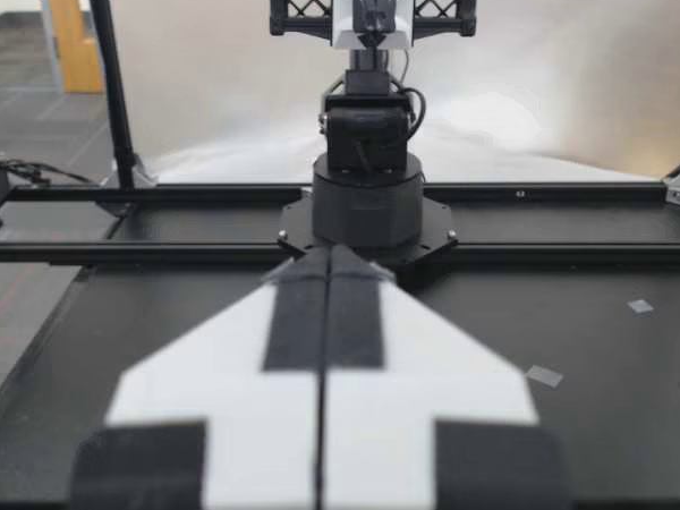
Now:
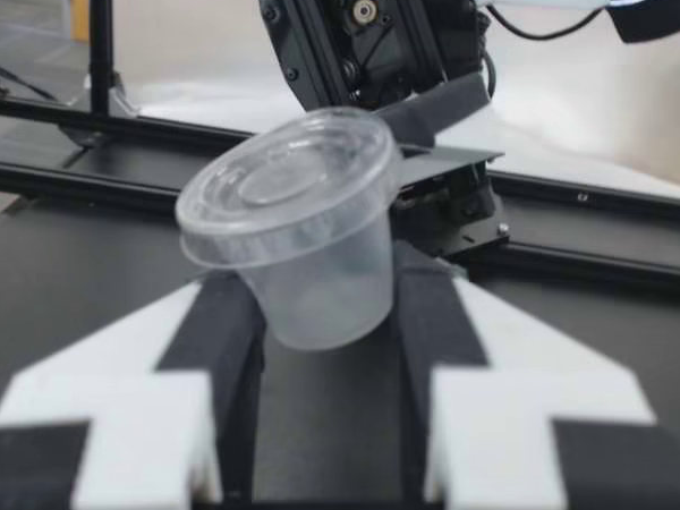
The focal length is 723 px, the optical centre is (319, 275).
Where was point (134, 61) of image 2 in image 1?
[145, 139]
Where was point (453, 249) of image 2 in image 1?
[414, 257]
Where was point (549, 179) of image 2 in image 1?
[492, 184]
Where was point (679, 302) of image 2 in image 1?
[597, 268]
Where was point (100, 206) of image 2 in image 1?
[143, 265]
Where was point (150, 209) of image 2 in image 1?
[181, 261]
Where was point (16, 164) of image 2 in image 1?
[74, 243]
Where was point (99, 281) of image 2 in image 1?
[156, 323]
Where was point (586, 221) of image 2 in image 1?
[525, 214]
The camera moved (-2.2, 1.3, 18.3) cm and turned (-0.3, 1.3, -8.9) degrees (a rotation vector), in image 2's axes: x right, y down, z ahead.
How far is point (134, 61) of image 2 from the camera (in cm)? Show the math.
Same point in image 1: (145, 139)
Lens distortion: small
Corrected for the turn = (145, 139) rotated by (0.3, -1.3, 8.9) degrees = (151, 108)
Disparity in y = 108 − 61 = 47 px
Pixels from centre = 108 − 275 = -167 px
Depth = (focal length × move down − pixels from centre × move ahead) / disparity = (723 × 1.3 − (-167) × 18.3) / 47 = (939.9 − (-3056.1)) / 47 = 3996 / 47 = 85.0 cm
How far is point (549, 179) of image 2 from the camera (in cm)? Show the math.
Same point in image 1: (492, 184)
Lens distortion: small
Corrected for the turn = (492, 184) rotated by (0.3, -1.3, 8.9) degrees = (487, 207)
Disparity in x = 487 − 549 = -62 px
Pixels from centre = 487 − 319 = 168 px
Depth = (focal length × move right − pixels from centre × move ahead) / disparity = (723 × (-2.2) − 168 × 18.3) / (-62) = (-1590.6 − 3074.4) / (-62) = -4665 / (-62) = 75.2 cm
